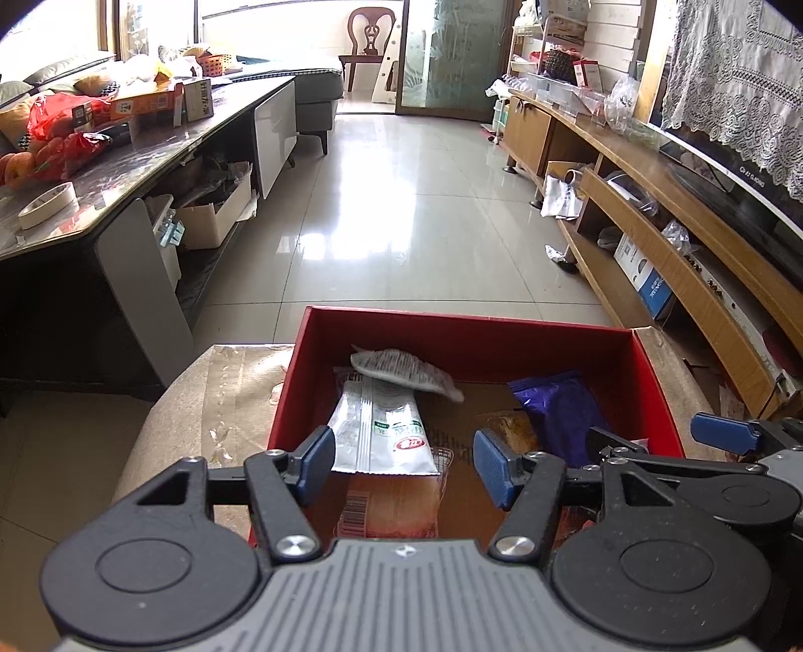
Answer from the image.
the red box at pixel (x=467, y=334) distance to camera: 11 inches
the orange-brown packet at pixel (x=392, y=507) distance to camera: 8 inches
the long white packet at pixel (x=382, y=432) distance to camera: 9 inches
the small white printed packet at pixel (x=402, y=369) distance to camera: 11 inches
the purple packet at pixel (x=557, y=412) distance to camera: 10 inches
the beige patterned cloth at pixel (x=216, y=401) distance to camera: 11 inches
